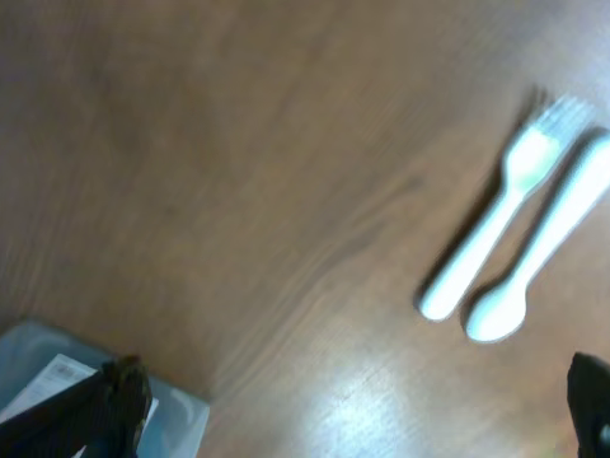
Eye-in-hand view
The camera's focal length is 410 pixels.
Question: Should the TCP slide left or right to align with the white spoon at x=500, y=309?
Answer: Going by the photo, right.

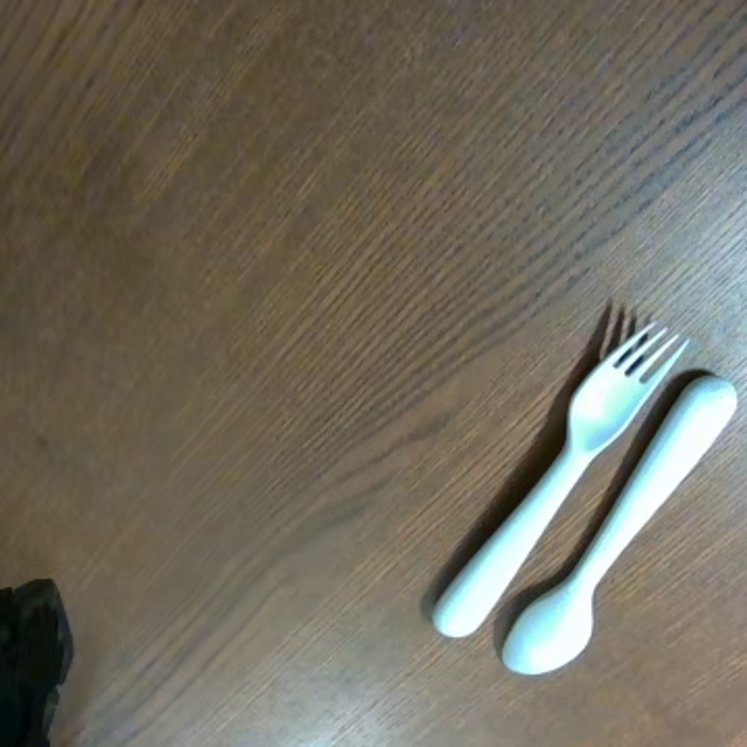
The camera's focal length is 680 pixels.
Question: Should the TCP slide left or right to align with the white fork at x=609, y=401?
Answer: Going by the photo, right.

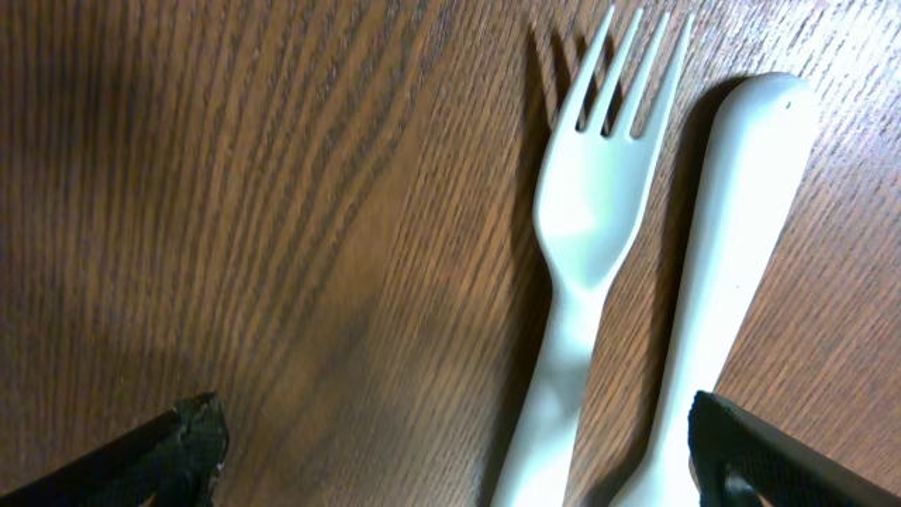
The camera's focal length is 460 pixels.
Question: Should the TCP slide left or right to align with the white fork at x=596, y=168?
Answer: Going by the photo, right.

